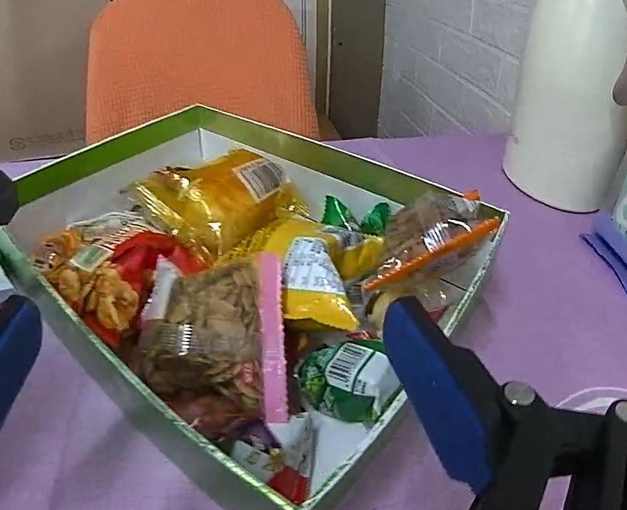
Question: Depth of the purple tablecloth located at (502,339) from the viewer? (Unit: mm) Leave out the unit.
Answer: 266

Question: Depth of point (33,505) from the viewer? (Unit: mm) Leave out the unit.
Answer: 157

Question: Depth of point (561,280) from the viewer? (Unit: mm) Leave out the unit.
Answer: 310

Question: Depth of point (77,366) from the viewer? (Unit: mm) Leave out the unit.
Answer: 224

Question: Depth of point (540,356) from the viewer? (Unit: mm) Leave out the unit.
Answer: 255

Question: Depth of point (80,263) from the viewer? (Unit: mm) Leave out the unit.
Answer: 226

Question: Guess how far point (368,108) is from the lens. (Unit: mm) Leave out the unit.
Answer: 1100

